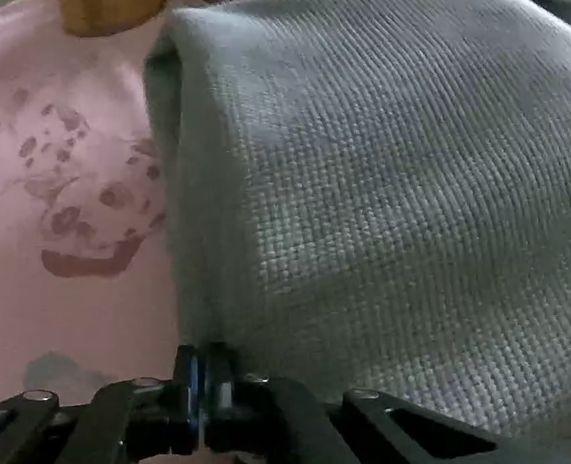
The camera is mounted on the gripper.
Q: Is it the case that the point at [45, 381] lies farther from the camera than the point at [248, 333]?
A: Yes.
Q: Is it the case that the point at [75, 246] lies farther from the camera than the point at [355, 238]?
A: Yes.
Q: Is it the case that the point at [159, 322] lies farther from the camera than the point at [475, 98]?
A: Yes.
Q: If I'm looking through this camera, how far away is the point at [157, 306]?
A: Approximately 191mm.
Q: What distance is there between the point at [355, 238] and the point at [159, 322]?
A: That's roughly 89mm.
